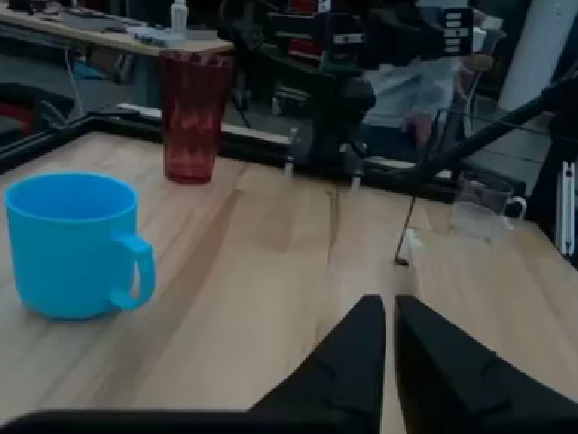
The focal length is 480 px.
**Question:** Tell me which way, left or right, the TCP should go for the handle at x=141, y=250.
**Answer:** The answer is left.

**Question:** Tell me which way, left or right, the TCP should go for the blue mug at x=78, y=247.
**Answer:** The answer is left.

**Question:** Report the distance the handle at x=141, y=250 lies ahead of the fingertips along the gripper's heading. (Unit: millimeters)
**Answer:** 226 mm along the approach axis.

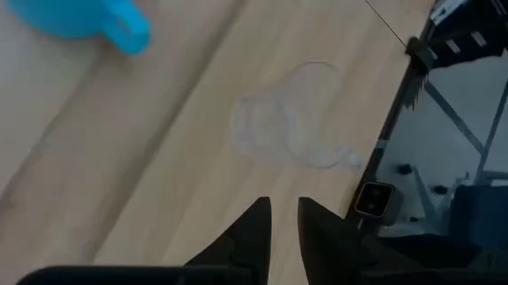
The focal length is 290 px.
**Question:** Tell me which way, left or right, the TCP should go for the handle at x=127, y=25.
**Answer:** The answer is left.

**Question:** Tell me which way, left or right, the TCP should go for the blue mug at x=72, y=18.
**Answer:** The answer is left.

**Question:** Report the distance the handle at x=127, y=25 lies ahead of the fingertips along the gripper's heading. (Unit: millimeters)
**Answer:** 111 mm along the approach axis.

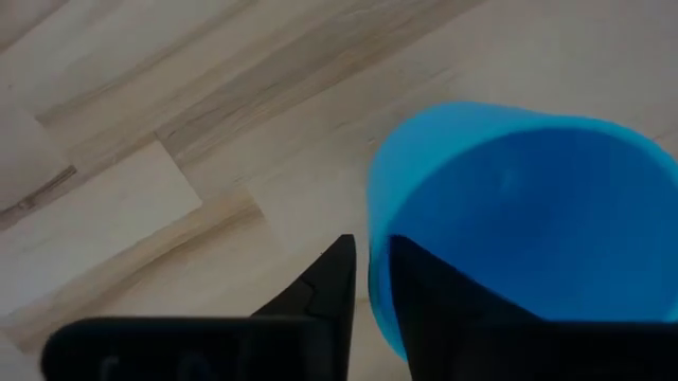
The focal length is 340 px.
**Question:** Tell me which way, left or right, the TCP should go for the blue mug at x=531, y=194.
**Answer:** The answer is right.

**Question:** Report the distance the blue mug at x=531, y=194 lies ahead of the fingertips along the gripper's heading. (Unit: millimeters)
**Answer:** 49 mm along the approach axis.

